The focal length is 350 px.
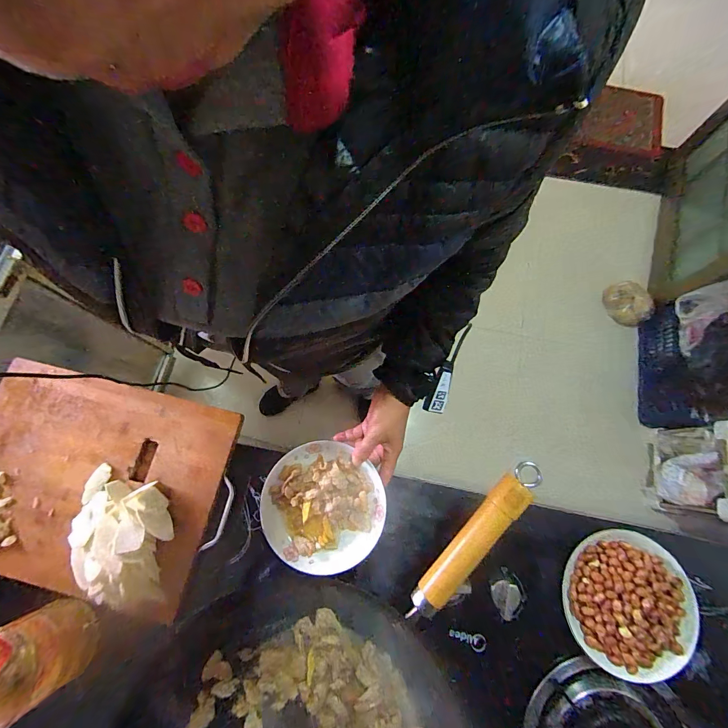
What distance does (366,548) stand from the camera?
1.609 feet

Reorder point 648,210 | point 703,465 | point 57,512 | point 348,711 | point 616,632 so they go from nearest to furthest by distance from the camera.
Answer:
point 348,711 → point 616,632 → point 57,512 → point 703,465 → point 648,210

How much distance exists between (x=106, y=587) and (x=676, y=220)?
196.9 cm

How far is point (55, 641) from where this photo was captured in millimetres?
434

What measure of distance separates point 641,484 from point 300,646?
1.36 metres

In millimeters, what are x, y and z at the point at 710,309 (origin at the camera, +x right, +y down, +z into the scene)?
(1092, -172, 1104)

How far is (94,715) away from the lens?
416mm

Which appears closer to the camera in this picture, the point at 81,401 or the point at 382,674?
the point at 382,674

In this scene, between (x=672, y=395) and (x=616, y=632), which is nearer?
(x=616, y=632)

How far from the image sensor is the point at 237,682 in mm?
412

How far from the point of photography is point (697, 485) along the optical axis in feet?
3.61

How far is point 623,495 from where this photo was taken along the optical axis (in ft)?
4.23

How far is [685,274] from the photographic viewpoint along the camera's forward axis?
123.7cm

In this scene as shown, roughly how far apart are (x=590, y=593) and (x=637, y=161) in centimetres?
186.1

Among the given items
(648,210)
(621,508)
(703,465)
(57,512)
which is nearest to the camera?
(57,512)

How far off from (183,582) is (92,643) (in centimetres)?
12.0

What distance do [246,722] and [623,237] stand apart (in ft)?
6.20

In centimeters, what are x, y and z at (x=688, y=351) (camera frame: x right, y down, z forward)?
(107.1, -4.2, 115.6)

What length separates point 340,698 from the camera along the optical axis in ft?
1.34

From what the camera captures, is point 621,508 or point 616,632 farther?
point 621,508

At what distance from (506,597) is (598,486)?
1.14 metres

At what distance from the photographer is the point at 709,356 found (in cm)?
110.0

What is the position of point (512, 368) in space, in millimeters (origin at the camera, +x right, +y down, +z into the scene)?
(702, 22, 1663)
